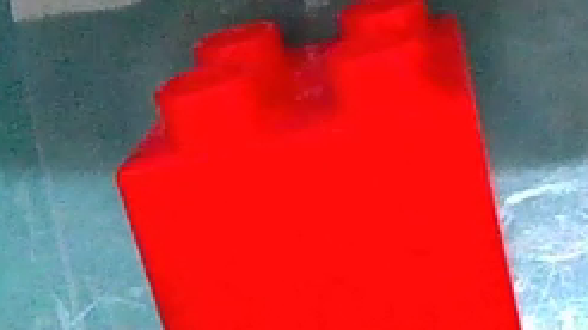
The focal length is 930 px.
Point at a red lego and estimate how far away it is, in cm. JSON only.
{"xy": [309, 199], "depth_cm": 7.9}
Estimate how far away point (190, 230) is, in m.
0.08
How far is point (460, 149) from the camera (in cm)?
7.8
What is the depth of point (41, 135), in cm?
11.0
